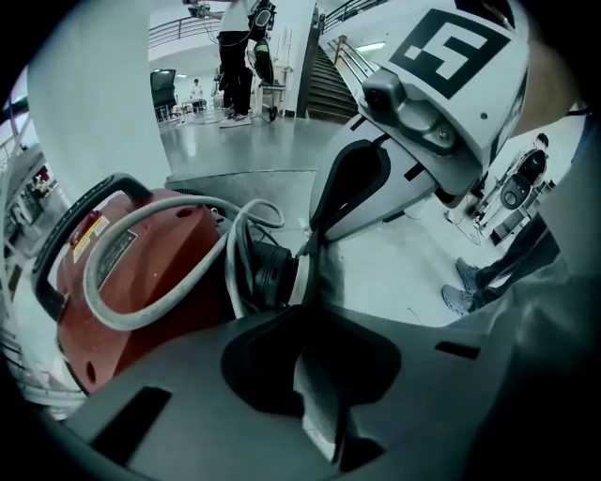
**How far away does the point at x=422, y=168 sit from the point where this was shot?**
Somewhere near 7.2 centimetres.

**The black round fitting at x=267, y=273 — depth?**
11.3 centimetres or so.

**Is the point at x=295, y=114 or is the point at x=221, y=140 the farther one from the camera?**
Farther: the point at x=295, y=114

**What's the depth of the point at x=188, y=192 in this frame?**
Close to 28.3 centimetres.

